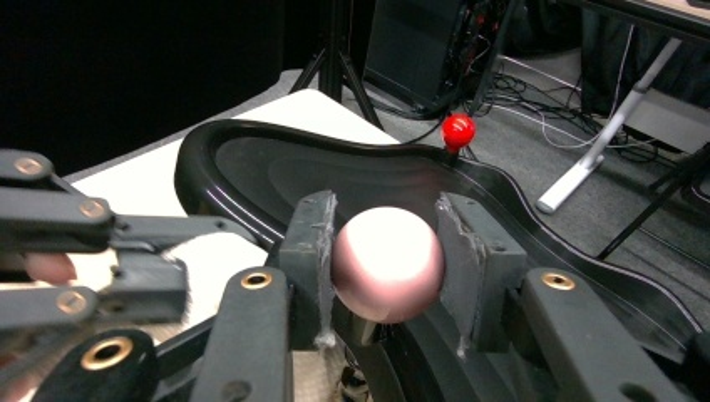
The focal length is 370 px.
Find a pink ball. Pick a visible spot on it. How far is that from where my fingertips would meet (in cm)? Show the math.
Where the fingertips would meet: pixel (383, 221), depth ≈ 11.2 cm
Pink ball: pixel (385, 265), depth ≈ 8.6 cm
Ahead = object depth − fingertip depth = 8.6 − 11.2 = -2.6 cm
Right of the fingertips ≈ -0.1 cm
Down from the fingertips ≈ 0.9 cm
Distance = √(ahead² + right² + down²) = √((-2.6)² + (-0.1)² + 0.9²) = 2.8 cm
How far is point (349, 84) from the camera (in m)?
1.530
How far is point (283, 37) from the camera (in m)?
1.523
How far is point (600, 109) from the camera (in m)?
1.748
